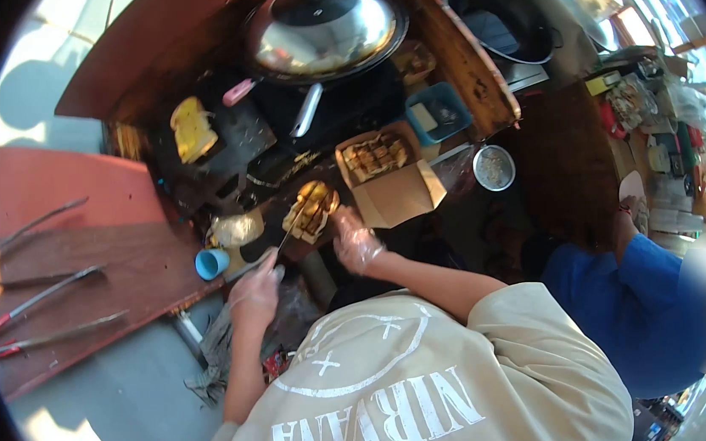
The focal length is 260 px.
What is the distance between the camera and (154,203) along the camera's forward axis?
53.5 cm

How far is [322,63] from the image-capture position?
1.372 feet

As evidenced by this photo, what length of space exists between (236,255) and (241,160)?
299 millimetres

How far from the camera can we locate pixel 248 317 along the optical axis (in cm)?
38.9

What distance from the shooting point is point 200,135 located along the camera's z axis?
47.9cm

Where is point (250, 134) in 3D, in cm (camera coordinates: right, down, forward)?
(-21.8, -18.3, 50.5)

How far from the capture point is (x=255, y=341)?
15.20 inches

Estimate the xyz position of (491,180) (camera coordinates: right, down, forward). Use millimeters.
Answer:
(334, -102, 568)

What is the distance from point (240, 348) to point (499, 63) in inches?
36.98

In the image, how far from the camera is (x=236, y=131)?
50.9 cm

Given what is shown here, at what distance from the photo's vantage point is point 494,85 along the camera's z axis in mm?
381

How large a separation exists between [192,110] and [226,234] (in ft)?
1.038

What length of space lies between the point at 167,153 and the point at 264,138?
29.3 cm

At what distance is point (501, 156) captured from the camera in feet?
1.848

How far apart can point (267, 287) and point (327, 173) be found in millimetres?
320

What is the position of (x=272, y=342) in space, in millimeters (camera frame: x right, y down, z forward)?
(-244, 361, 695)

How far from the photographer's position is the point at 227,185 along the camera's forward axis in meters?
0.508
